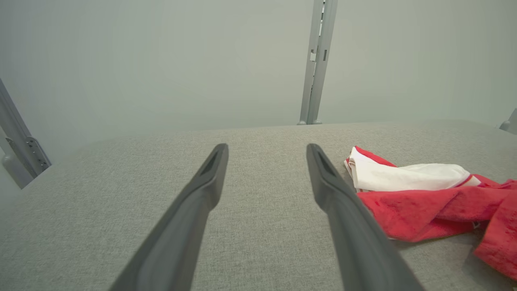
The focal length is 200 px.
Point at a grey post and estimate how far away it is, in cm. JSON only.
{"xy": [320, 60], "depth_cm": 67.5}
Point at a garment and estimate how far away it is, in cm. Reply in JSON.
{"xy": [424, 198], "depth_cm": 18.9}
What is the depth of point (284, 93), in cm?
71.2
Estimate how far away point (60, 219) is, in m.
0.227
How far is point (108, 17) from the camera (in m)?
0.526
